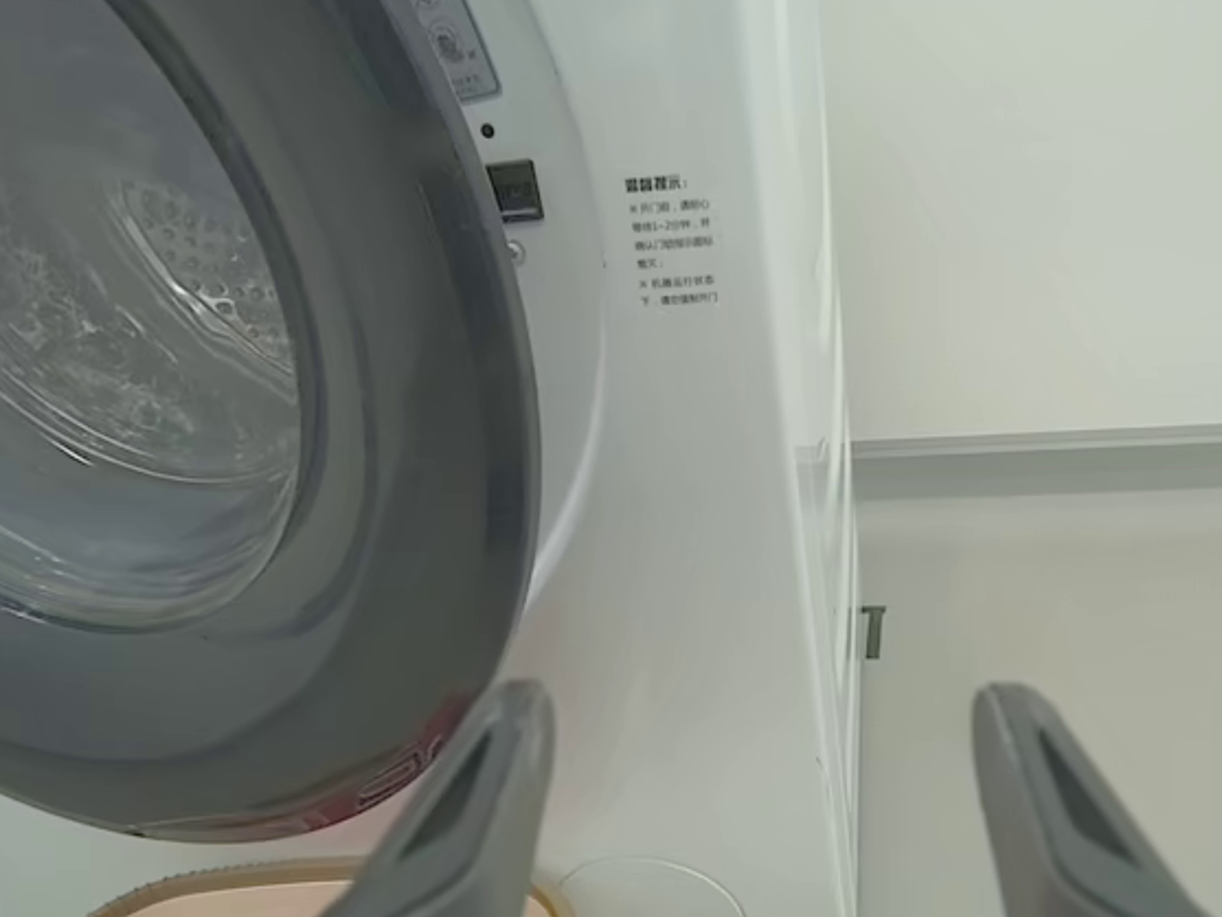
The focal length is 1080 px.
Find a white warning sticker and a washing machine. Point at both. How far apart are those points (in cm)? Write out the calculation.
White warning sticker: at (668, 209), depth ~ 35.1 cm
Washing machine: at (132, 220), depth ~ 42.3 cm
Offset across the image ~ 21.5 cm
Depth offset = 42.3 - 35.1 = 7.2 cm
Distance = sqrt(offset across the image**2 + depth offset**2) = sqrt(21.5**2 + 7.2**2) = 22.7 cm
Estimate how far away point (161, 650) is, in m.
0.454
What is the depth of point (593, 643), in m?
0.455
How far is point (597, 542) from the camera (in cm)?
42.7
